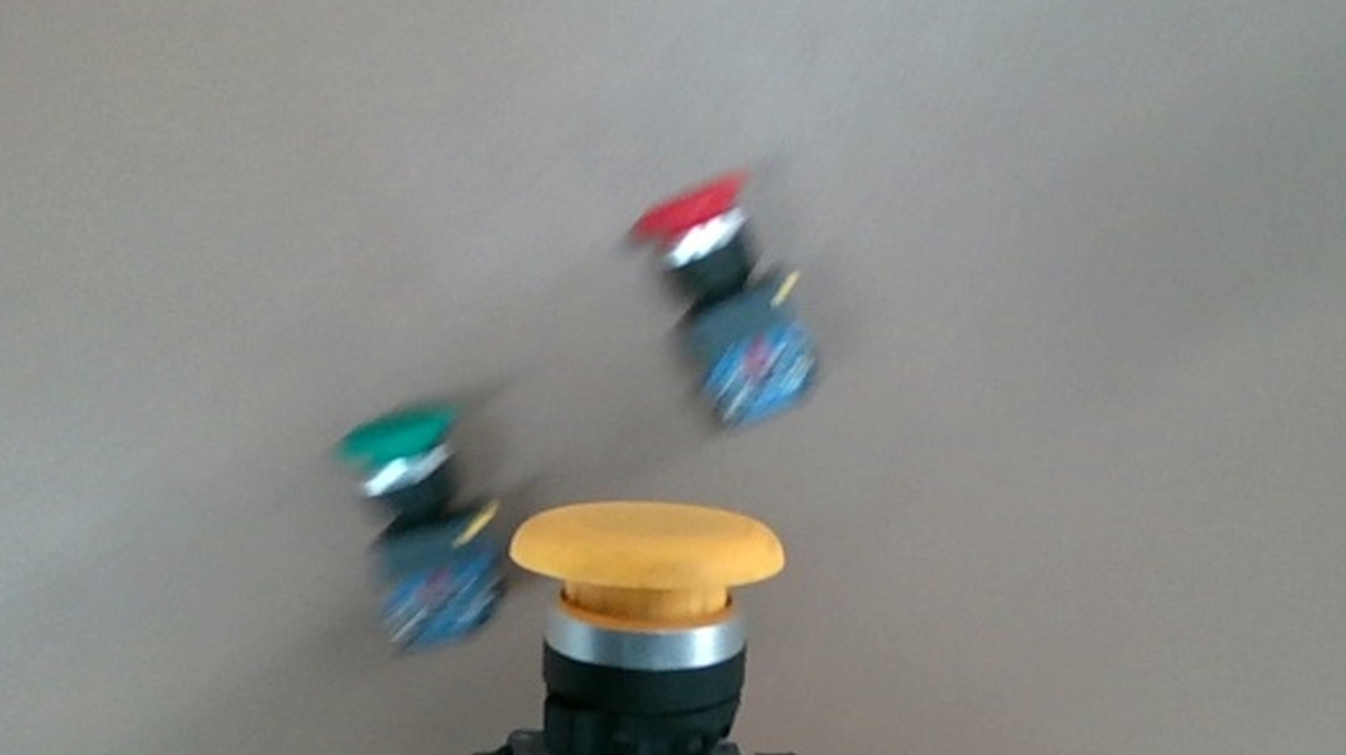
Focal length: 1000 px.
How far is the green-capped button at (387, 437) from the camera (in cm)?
33.6
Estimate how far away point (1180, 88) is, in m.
0.351
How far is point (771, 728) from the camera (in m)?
0.398
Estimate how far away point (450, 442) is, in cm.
36.5
